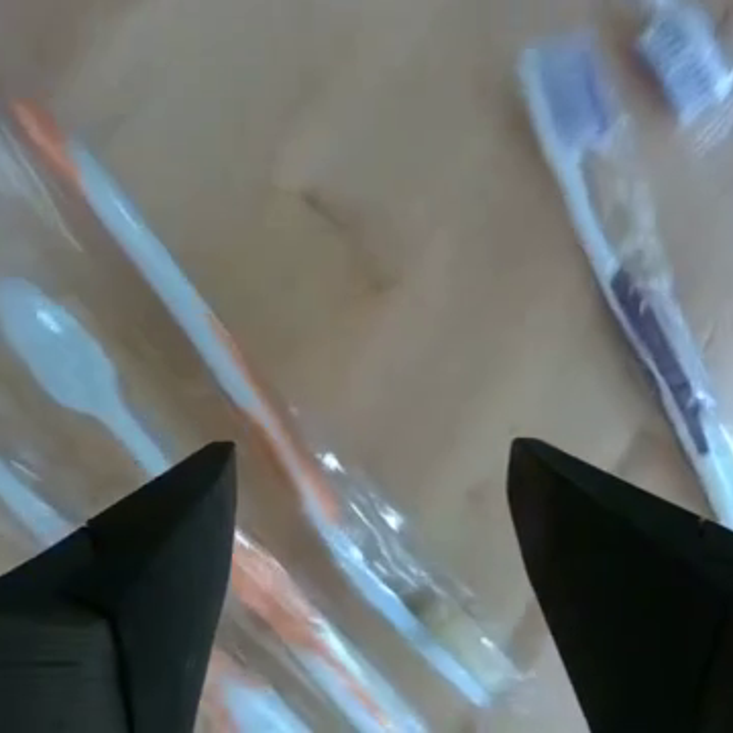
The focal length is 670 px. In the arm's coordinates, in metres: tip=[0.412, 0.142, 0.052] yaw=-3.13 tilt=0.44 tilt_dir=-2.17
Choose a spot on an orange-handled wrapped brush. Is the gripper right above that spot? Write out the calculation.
Orange-handled wrapped brush: at (267, 418)
Spot straight below the gripper: (307, 435)
Offset right in the picture ≈ -0.010 m
Offset up in the picture ≈ 0.004 m
Picture right, in the arm's axes = (cos(yaw), sin(yaw)) = (cos(-3.13), sin(-3.13)) = (-1.000, -0.012)
Picture up, in the arm's axes = (-sin(yaw), cos(yaw)) = (0.012, -1.000)
Move = offset right × picture right + offset up × picture up = -0.010 × (-1.000, -0.012) + 0.004 × (0.012, -1.000) = (0.010, -0.004) m
Target = tip + move = (0.412, 0.142) + (0.010, -0.004) = (0.422, 0.138) m
Distance to move = √(0.010² + (-0.004)²) = 0.011 m
Lined up (within 0.02 m)? 0.011 < 0.02, so yes
